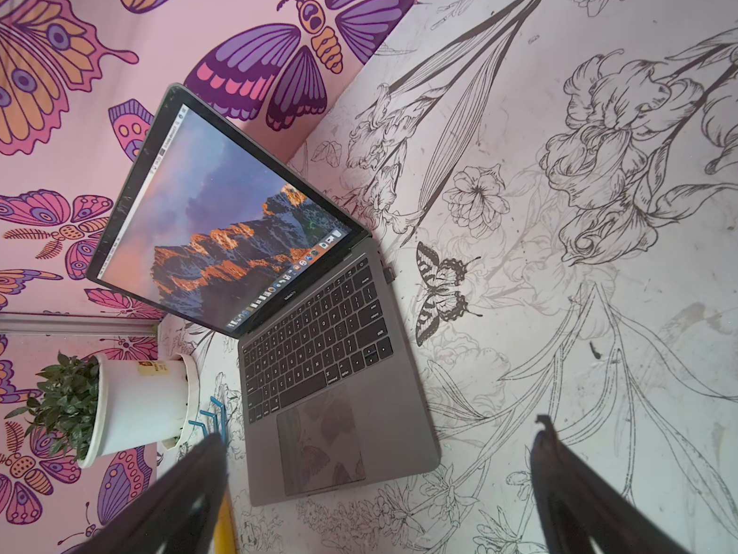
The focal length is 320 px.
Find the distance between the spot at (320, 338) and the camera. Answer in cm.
37.2
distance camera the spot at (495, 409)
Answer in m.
0.240
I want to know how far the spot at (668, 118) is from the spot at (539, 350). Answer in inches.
6.2
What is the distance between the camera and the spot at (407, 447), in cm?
27.5
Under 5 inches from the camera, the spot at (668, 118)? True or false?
False.
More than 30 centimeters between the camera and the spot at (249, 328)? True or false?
True.
